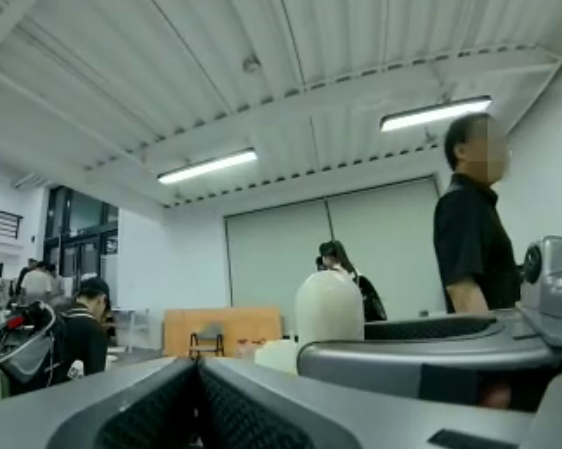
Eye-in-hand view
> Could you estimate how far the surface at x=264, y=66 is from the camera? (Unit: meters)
The camera is 2.132 meters from the surface at x=264, y=66.
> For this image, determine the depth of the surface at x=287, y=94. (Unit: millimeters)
Approximately 2562 millimeters.
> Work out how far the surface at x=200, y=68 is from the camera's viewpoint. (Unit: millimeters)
2003 millimeters from the camera.
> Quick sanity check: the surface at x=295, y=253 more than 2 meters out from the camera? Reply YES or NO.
YES
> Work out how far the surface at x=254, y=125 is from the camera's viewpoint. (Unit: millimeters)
I'd estimate 2669 millimeters.
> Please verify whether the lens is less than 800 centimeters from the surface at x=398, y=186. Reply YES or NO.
YES
